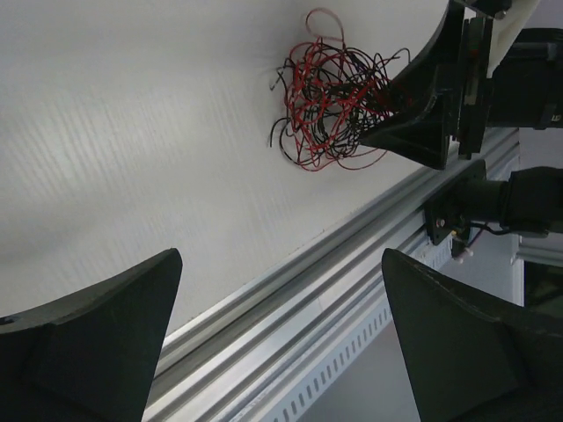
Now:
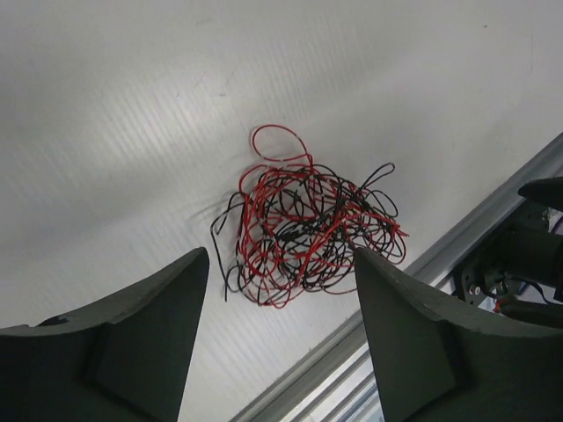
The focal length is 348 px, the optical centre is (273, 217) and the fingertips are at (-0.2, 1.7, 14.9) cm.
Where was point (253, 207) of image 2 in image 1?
[299, 74]
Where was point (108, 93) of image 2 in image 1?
out of view
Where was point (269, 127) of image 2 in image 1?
[319, 11]
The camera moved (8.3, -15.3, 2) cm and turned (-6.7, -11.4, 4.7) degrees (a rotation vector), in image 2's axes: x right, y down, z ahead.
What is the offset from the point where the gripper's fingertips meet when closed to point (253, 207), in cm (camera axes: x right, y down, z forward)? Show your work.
Same point in image 1: (299, 74)
Lens distortion: small
Corrected for the turn = (299, 74) rotated by (6.7, 11.4, -4.7) degrees = (359, 13)
Parallax in y = 13 - 207 = -194 px
Pixels from centre = 13 - 217 = -204 px
Depth = (focal length * move down - pixels from centre * move ahead) / parallax = (348 * (-15.3) - (-204) * 2) / (-194) = (-5324.4 - (-408)) / (-194) = -4916.4 / (-194) = 25.3 cm
Right of the camera = (x - centre x) * depth / focal length = (253 - 273) * 25.3 / 348 = -1.5 cm
Down from the camera = (y - centre y) * depth / focal length = (207 - 217) * 25.3 / 348 = -0.7 cm
From the fingertips = (right, down, depth) - fingertips = (-1.5, -0.7, 25.3) - (-0.2, 1.7, 14.9) = (-1.3, -2.4, 10.4) cm
Between the fingers? no
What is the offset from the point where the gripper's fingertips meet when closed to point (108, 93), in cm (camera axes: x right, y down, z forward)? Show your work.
Same point in image 1: out of view, so can't triangulate
Depth ≈ 19.6 cm
Right of the camera = (x - centre x) * depth / focal length = (108 - 273) * 19.6 / 348 = -9.3 cm
Down from the camera = (y - centre y) * depth / focal length = (93 - 217) * 19.6 / 348 = -7.0 cm
From the fingertips = (right, down, depth) - fingertips = (-9.3, -7.0, 19.6) - (-0.2, 1.7, 14.9) = (-9.1, -8.7, 4.7) cm
Between the fingers? no
